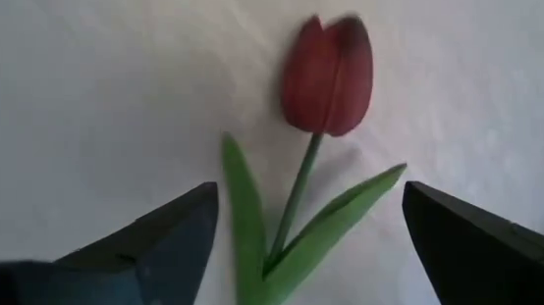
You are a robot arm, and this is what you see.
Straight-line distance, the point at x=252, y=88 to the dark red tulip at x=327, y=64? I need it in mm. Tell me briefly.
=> Going straight from the point at x=252, y=88 to the dark red tulip at x=327, y=64 covers 35 millimetres.
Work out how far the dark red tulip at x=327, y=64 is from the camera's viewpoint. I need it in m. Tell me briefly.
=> The distance from the camera to the dark red tulip at x=327, y=64 is 0.136 metres.
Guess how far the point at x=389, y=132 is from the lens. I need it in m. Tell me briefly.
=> The depth of the point at x=389, y=132 is 0.165 metres.
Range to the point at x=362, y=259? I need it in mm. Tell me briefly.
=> The point at x=362, y=259 is at a depth of 176 millimetres.
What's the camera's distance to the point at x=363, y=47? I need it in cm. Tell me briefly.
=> The distance between the lens and the point at x=363, y=47 is 13.9 centimetres.
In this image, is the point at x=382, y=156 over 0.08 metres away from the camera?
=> yes
